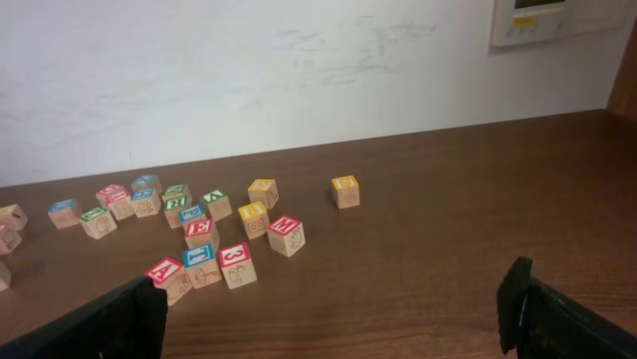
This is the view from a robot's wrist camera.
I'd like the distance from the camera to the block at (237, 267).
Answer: About 0.325 m
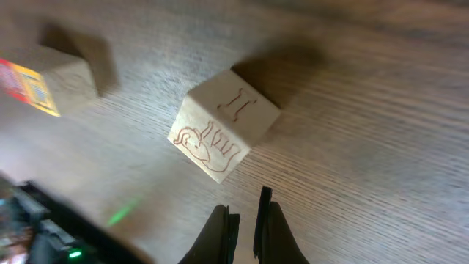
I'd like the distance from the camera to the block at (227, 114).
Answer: About 0.087 m
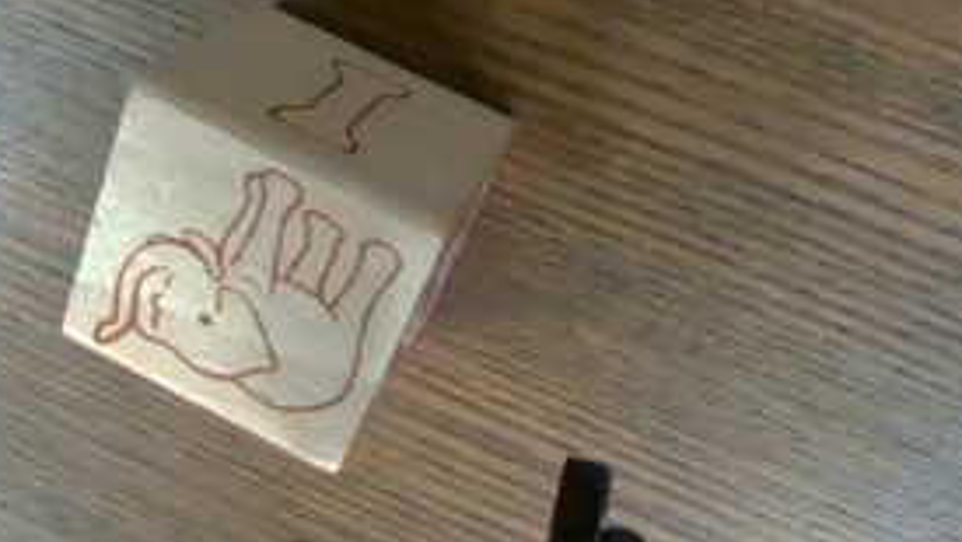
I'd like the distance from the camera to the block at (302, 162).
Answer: About 0.096 m
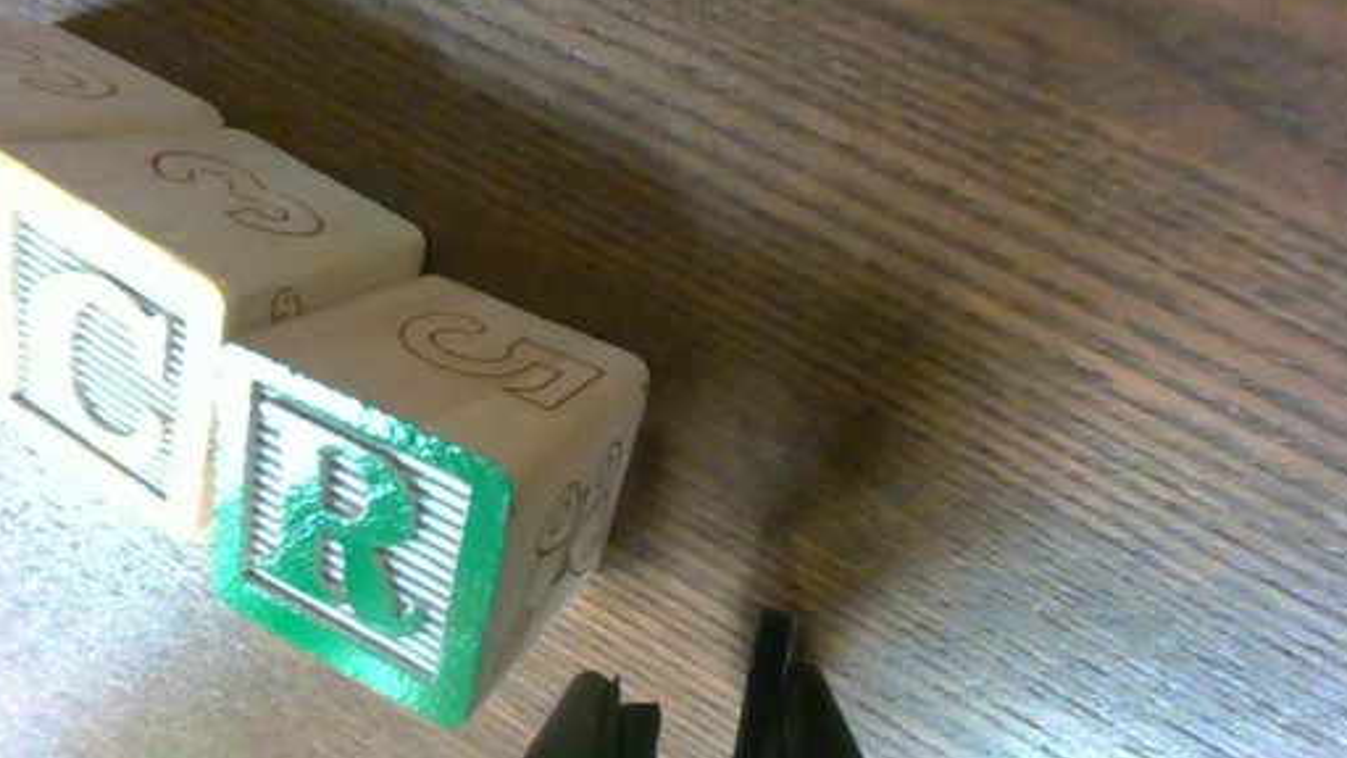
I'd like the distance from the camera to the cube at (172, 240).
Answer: About 0.074 m
